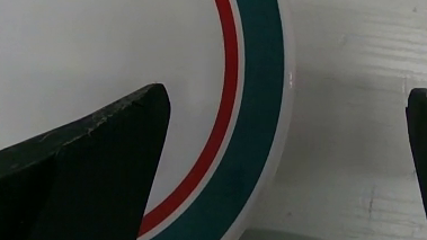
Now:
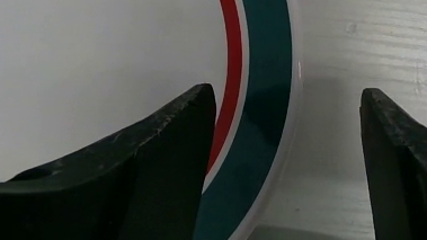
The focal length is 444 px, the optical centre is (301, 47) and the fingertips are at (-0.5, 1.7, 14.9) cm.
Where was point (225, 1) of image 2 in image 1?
[223, 13]
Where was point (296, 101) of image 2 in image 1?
[287, 109]
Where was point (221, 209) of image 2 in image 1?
[213, 210]
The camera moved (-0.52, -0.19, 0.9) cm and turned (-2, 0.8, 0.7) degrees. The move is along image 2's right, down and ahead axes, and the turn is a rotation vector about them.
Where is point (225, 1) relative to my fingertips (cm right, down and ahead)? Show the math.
In image 1: (223, 13)
Lens distortion: small
Corrected for the turn = (223, 13) rotated by (2, -0.8, -0.7) degrees = (216, -2)
Shift in x = 216 - 225 = -9 px, too small to triangulate
Estimated depth: about 16.2 cm
Right of the camera = (x - centre x) * depth / focal length = (225 - 301) * 16.2 / 444 = -2.8 cm
Down from the camera = (y - centre y) * depth / focal length = (1 - 47) * 16.2 / 444 = -1.7 cm
From the fingertips = (right, down, depth) - fingertips = (-2.8, -1.7, 16.2) - (-0.5, 1.7, 14.9) = (-2.3, -3.4, 1.3) cm
If I closed now, would that point be between the fingertips? no
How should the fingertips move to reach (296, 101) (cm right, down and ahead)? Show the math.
In image 1: (287, 109)
Lens distortion: small, but the parallax is too slight for a reliable depth
Estimated depth: about 15.2 cm
Right of the camera = (x - centre x) * depth / focal length = (296 - 301) * 15.2 / 444 = -0.2 cm
Down from the camera = (y - centre y) * depth / focal length = (101 - 47) * 15.2 / 444 = 1.8 cm
From the fingertips = (right, down, depth) - fingertips = (-0.2, 1.8, 15.2) - (-0.5, 1.7, 14.9) = (0.3, 0.1, 0.3) cm
If I closed now, would that point be between the fingertips? yes
